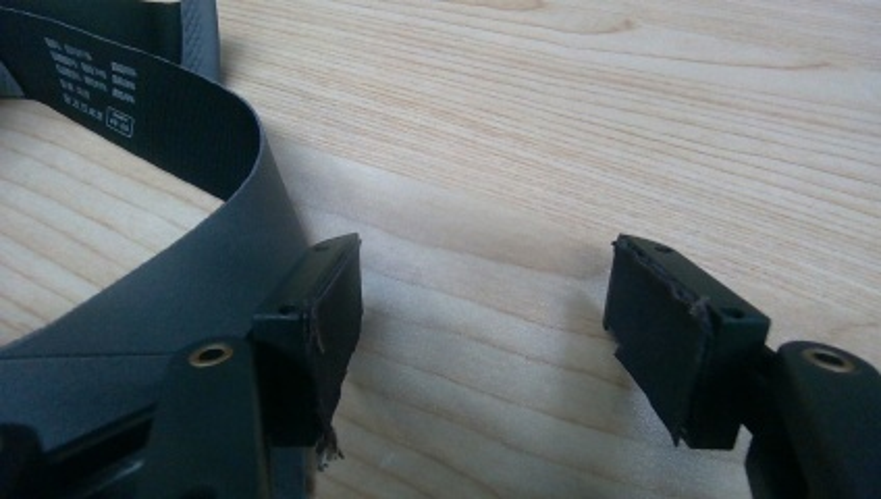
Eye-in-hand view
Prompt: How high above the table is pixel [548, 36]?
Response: 0.0 cm

